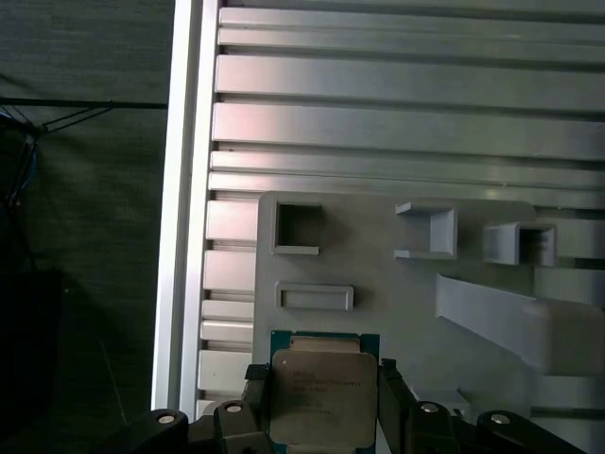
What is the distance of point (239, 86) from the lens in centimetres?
30.5

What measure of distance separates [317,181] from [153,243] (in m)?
0.980

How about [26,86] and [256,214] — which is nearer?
[256,214]

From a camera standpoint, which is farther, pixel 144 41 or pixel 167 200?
pixel 144 41

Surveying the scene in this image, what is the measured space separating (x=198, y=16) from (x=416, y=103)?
19.4 centimetres

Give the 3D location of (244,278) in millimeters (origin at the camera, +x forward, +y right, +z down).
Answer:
(301, -45, 38)

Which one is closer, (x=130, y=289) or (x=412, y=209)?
(x=412, y=209)

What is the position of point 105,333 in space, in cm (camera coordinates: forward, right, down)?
(114.7, -60.1, 31.5)

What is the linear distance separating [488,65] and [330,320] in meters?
0.242

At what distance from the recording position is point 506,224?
0.875 ft

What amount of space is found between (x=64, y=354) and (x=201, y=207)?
1.135 m

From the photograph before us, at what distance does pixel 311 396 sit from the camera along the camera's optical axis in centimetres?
15.0

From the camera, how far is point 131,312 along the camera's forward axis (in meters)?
1.150

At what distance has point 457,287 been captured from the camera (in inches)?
10.29

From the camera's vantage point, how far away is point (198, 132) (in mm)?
304

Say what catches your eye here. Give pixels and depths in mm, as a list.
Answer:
- chip (319, 383): 150 mm
- tall slanted post (514, 317): 183 mm
- square pocket (296, 231): 294 mm
- grey fixture (377, 311): 292 mm
- slatted table (397, 128): 303 mm

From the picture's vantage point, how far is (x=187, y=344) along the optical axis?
0.983 feet

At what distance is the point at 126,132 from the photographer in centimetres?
118.0
